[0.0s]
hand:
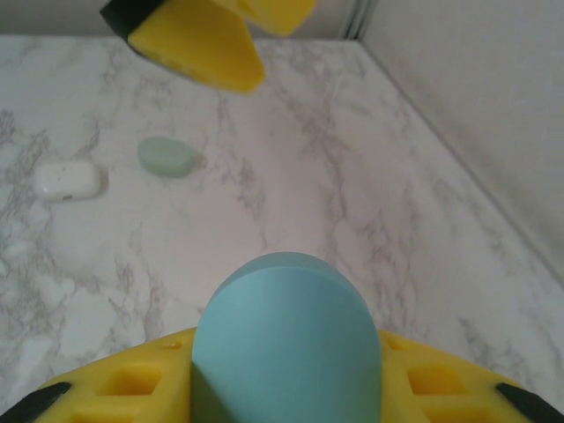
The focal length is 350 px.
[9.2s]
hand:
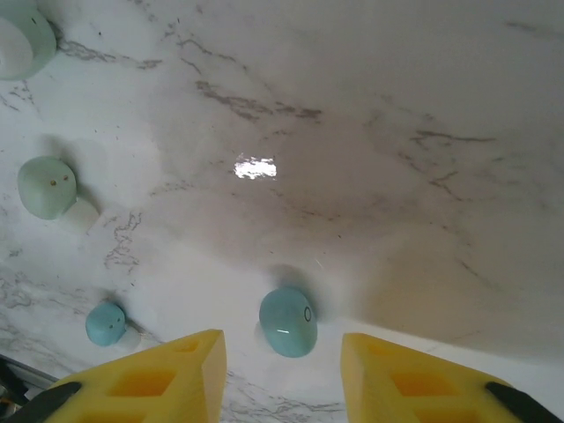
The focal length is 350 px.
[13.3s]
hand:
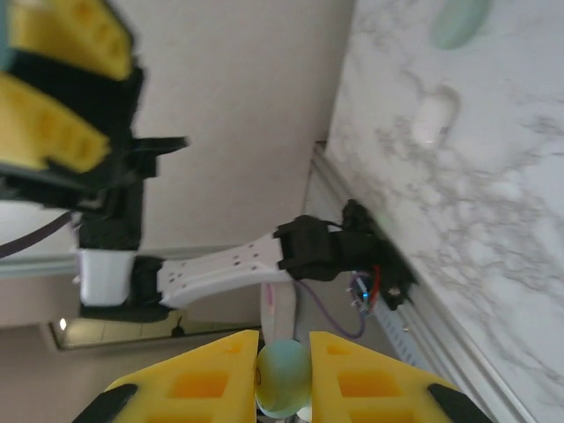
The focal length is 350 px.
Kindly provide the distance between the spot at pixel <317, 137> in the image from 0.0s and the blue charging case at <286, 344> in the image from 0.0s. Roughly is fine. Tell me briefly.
I'd say 45 cm.

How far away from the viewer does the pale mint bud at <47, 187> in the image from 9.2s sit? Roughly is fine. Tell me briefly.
Maybe 10 cm.

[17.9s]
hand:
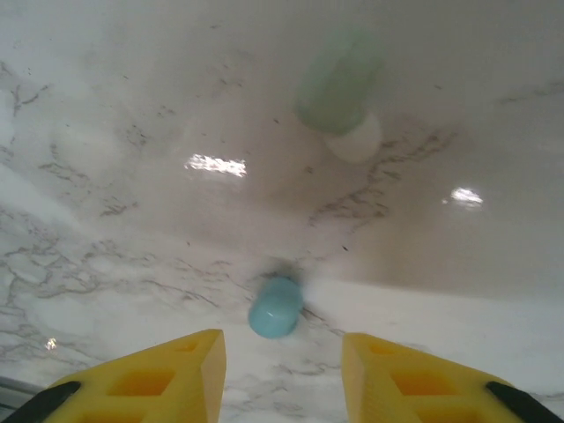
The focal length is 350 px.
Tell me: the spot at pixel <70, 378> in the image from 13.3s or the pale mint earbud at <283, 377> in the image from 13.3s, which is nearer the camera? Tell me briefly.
Looks like the pale mint earbud at <283, 377> in the image from 13.3s.

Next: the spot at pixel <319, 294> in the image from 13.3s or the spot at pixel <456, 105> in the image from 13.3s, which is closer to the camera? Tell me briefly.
the spot at pixel <456, 105> in the image from 13.3s

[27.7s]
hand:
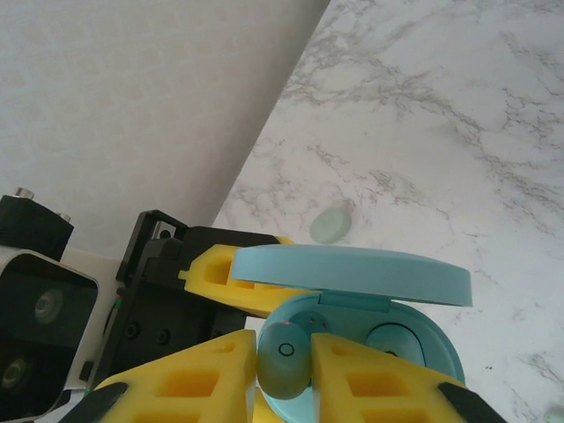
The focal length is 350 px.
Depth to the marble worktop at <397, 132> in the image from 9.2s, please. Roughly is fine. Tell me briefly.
It's roughly 7 cm from the lens.

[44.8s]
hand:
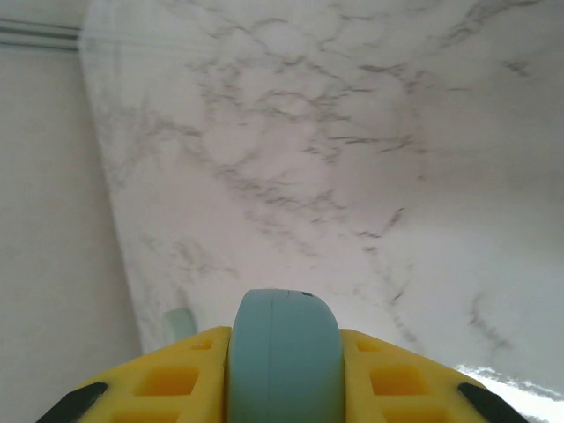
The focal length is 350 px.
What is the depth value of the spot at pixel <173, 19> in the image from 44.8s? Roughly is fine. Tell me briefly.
I'd say 27 cm.

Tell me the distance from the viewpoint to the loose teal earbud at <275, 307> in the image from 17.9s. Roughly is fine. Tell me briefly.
11 cm or so.

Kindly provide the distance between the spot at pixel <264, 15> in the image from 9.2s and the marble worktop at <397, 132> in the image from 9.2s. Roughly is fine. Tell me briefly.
About 3 cm apart.

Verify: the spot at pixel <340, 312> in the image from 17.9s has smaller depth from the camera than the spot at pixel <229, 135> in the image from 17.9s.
no

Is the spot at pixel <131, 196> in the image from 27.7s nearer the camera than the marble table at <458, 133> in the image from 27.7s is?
no

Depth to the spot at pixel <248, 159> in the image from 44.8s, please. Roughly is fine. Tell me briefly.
Estimated at 22 cm.

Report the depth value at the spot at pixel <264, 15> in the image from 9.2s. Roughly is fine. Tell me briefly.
It's 6 cm away.

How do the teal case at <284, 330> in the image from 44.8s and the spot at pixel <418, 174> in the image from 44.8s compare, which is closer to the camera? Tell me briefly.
The teal case at <284, 330> in the image from 44.8s is in front.

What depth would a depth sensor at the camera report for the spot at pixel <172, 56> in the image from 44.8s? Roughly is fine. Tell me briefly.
I'd estimate 29 cm.

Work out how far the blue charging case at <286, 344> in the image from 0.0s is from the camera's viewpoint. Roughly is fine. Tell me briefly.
The camera is 7 cm from the blue charging case at <286, 344> in the image from 0.0s.

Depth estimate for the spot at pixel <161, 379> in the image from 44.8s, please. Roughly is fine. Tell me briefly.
Maybe 7 cm.

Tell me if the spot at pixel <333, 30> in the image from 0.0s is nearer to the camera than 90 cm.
yes

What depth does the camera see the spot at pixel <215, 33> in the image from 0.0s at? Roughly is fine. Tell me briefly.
About 16 cm.

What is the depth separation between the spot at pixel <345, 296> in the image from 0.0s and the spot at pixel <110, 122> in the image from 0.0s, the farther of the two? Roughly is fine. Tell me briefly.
Around 36 cm deeper.

